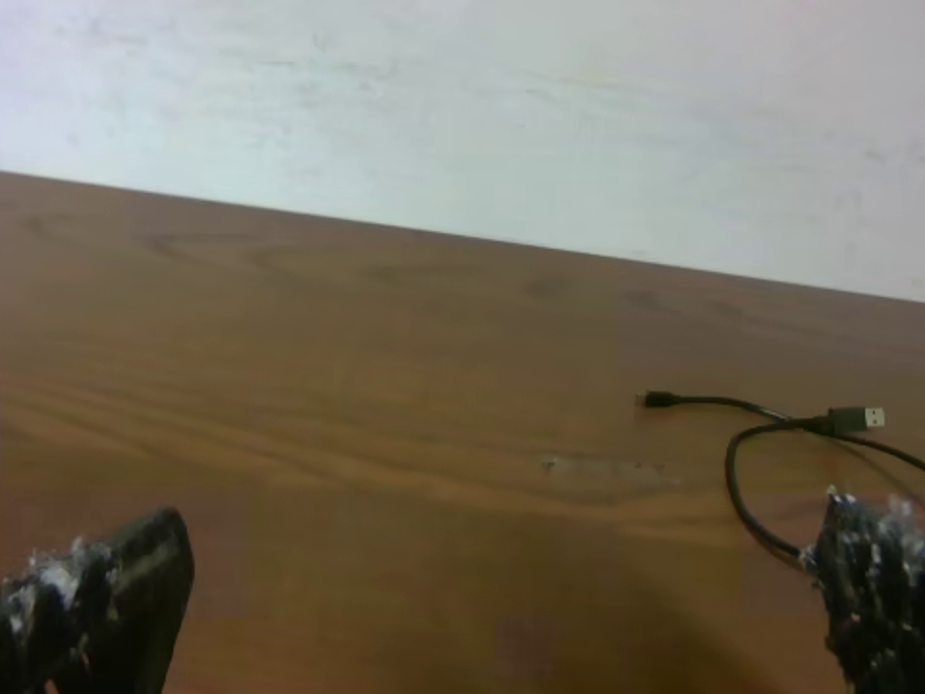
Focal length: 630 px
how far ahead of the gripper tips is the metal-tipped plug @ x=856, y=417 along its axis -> Close to 11.0in.
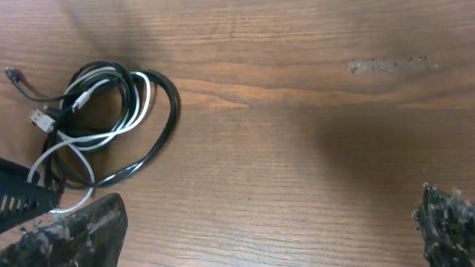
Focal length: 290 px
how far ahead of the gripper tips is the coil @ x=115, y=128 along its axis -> Close to 7.6in.
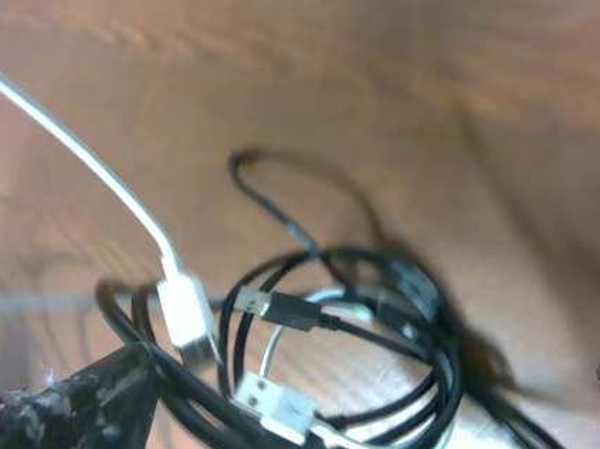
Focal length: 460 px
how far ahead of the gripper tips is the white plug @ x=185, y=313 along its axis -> Close to 0.8in.
